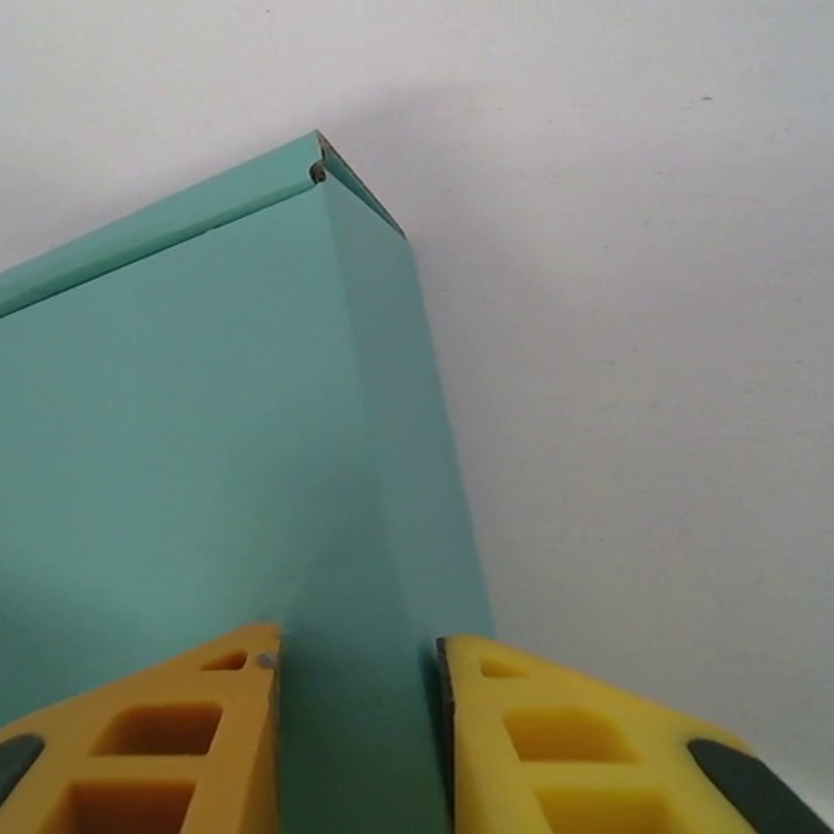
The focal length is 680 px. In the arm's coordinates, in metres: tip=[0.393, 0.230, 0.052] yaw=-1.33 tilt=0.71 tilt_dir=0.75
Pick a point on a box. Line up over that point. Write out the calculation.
Box: at (138, 487)
Where the gripper would land: (374, 674)
Offset right in the picture ≈ -0.039 m
Offset up in the picture ≈ 0.026 m
Picture right, in the arm's axes = (cos(yaw), sin(yaw)) = (cos(-1.33), sin(-1.33)) = (0.238, -0.971)
Picture up, in the arm's axes = (-sin(yaw), cos(yaw)) = (0.971, 0.238)
Move = offset right × picture right + offset up × picture up = -0.039 × (0.238, -0.971) + 0.026 × (0.971, 0.238) = (0.016, 0.044) m
New position = tip + move = (0.393, 0.230) + (0.016, 0.044) = (0.409, 0.274) m
Length of the move = √(0.016² + 0.044²) = 0.047 m
Lined up before moving (within 0.02 m)? 0.047 ≥ 0.02, so no
